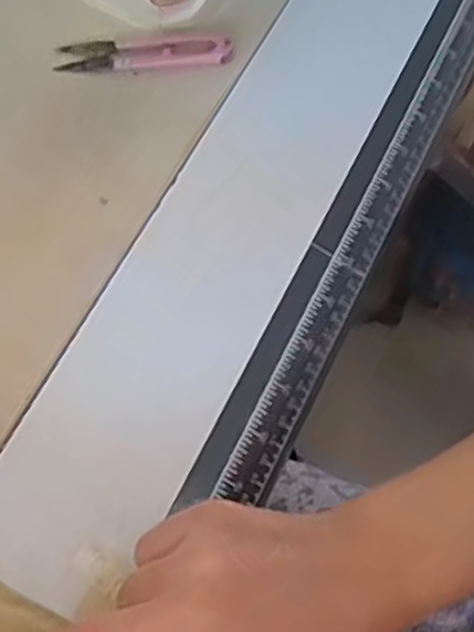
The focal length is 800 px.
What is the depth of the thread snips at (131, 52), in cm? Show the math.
Endpoints: (57, 64), (233, 52)
Physical size ≈ 10.3 cm
Size in the image = √((233 - 57)² + (64 - 52)²) = 176 px
Depth = focal length · physical size / size in the image = 800 · 10.3 / 176 = 46.8 cm
